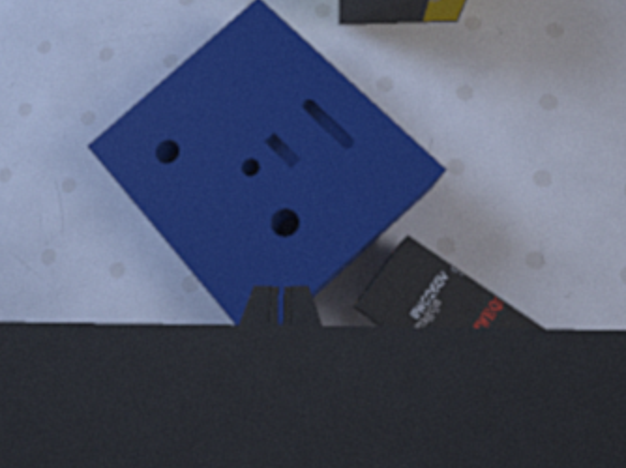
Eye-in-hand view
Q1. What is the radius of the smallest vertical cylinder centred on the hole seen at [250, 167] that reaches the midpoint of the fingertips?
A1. Approx. 6.8 cm.

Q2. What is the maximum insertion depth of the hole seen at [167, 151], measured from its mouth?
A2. Approx. 1.5 cm.

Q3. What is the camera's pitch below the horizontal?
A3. Approx. 80°.

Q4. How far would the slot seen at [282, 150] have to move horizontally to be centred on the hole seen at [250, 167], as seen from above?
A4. Approx. 1.6 cm.

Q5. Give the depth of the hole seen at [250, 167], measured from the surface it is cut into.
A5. Approx. 1.5 cm.

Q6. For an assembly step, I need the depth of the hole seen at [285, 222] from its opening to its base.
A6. Approx. 2.2 cm.

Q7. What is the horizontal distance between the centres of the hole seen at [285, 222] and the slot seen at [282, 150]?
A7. Approx. 3.3 cm.

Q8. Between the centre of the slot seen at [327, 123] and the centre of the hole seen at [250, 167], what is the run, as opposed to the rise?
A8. Approx. 4.0 cm.

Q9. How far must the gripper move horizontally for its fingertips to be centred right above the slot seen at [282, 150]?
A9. Approx. 7.2 cm.

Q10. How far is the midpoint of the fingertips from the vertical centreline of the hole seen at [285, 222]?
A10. Approx. 3.9 cm.

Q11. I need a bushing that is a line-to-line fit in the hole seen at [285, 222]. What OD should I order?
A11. Approx. 1.3 cm.

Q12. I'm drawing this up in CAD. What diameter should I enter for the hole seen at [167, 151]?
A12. Approx. 1.2 cm.

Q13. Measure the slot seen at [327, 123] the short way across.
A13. Approx. 0.6 cm.

